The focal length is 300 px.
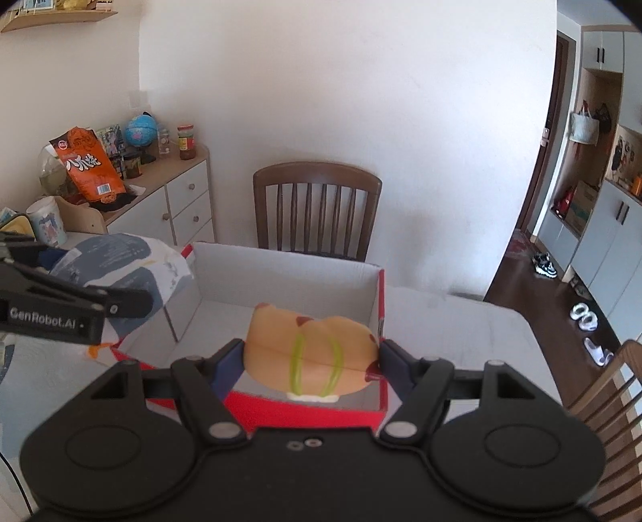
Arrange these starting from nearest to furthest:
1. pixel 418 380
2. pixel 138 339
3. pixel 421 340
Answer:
1. pixel 418 380
2. pixel 138 339
3. pixel 421 340

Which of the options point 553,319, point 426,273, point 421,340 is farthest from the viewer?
point 553,319

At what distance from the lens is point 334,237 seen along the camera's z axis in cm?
115.5

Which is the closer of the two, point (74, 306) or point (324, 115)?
point (74, 306)

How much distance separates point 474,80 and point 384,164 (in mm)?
466

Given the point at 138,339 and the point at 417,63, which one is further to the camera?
the point at 417,63

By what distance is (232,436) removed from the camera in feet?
0.176

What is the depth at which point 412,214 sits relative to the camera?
109.7 centimetres

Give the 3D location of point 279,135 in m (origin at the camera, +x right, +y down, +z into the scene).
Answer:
(-0.135, -0.516, 1.025)

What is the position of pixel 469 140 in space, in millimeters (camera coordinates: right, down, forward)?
(542, -470, 874)

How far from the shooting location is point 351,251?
3.922ft

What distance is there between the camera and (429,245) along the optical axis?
1157mm

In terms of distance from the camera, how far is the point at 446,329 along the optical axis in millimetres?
465

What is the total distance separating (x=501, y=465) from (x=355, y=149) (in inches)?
42.61

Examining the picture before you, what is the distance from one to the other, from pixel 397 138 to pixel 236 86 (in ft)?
2.058

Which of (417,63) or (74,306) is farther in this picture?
(417,63)

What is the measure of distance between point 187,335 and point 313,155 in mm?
849

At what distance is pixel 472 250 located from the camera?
3.670 ft

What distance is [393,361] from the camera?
0.112 m

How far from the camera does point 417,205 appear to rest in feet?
3.513

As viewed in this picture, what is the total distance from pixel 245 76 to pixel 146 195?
0.562 metres

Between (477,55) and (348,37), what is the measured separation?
17.31 inches

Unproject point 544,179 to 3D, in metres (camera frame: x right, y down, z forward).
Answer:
(2.197, -0.910, 2.123)
